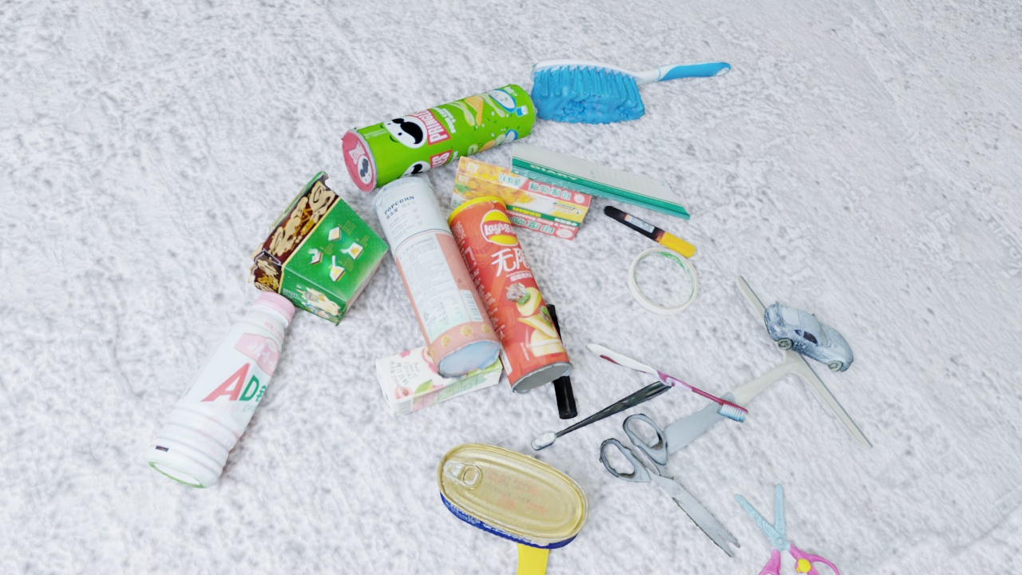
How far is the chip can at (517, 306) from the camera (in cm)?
79.9
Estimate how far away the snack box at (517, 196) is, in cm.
85.8
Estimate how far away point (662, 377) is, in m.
0.792
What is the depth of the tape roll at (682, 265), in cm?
88.1
